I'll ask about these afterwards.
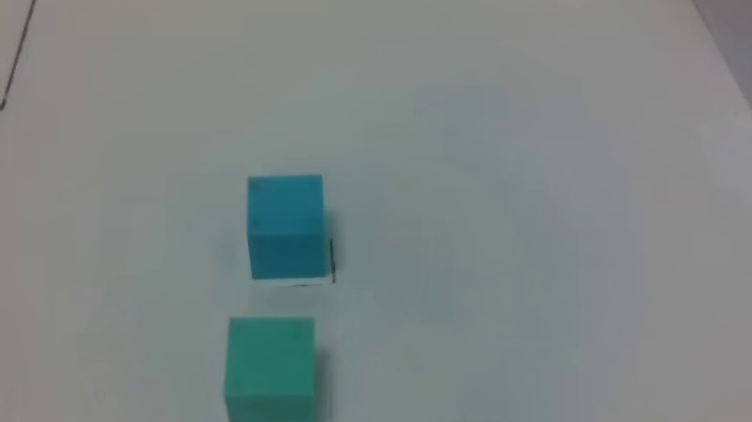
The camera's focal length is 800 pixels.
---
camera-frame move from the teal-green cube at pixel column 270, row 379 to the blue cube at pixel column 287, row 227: 5 mm right, 71 mm up and 49 mm forward
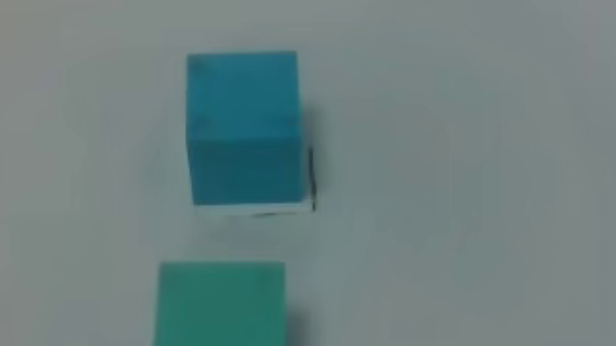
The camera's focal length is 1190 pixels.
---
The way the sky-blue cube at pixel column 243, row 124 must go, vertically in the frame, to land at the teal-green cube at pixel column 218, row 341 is down.
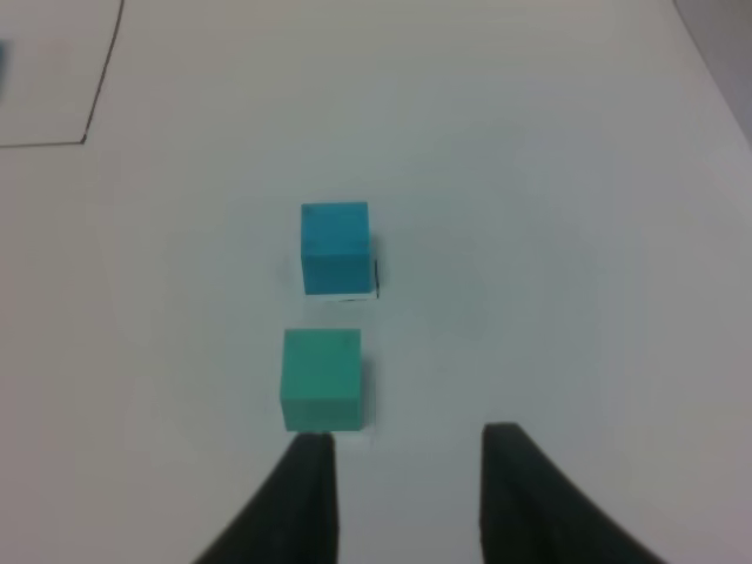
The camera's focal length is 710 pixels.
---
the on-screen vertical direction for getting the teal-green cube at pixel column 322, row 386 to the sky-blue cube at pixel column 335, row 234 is up
